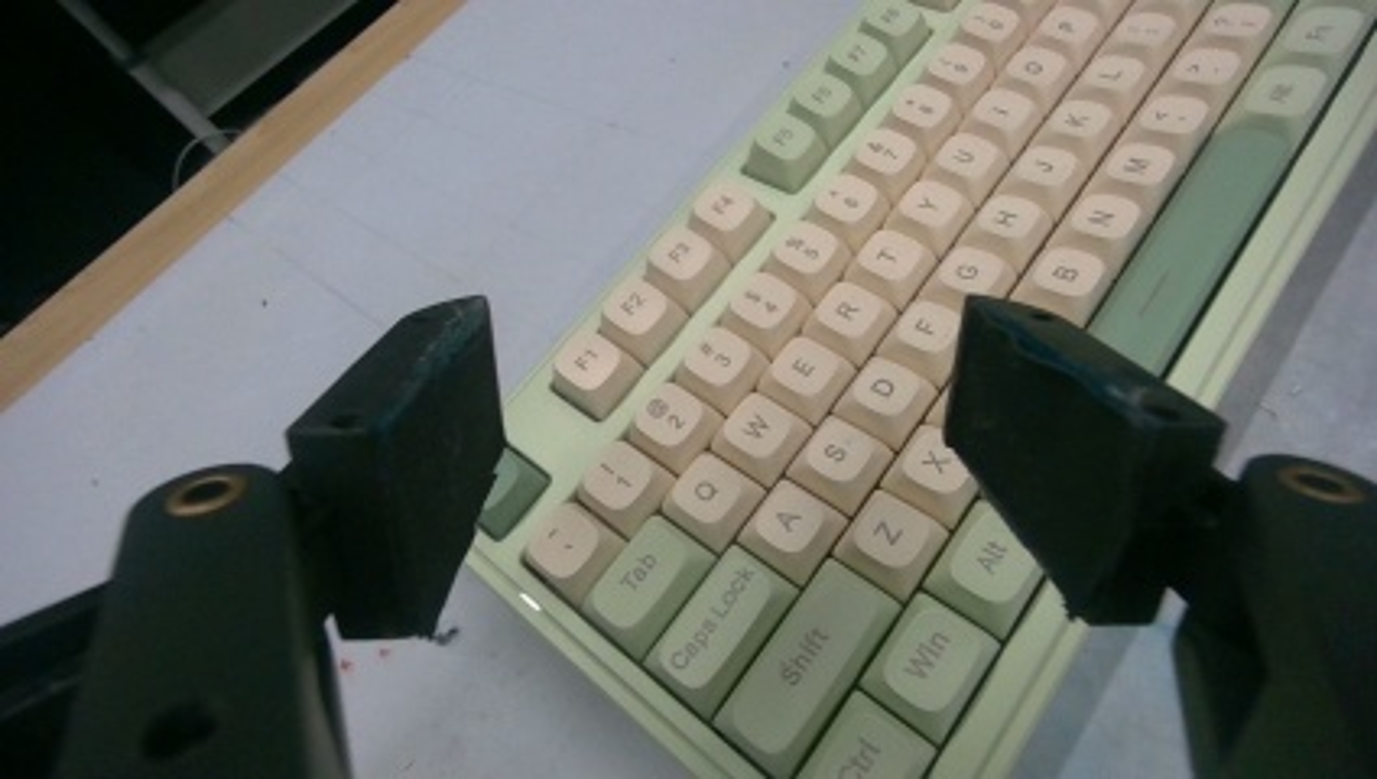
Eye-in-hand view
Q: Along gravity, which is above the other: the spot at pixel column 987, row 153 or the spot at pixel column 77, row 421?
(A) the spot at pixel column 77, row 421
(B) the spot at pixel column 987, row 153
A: B
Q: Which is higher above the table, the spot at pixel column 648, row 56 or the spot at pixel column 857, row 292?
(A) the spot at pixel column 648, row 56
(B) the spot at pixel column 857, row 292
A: B
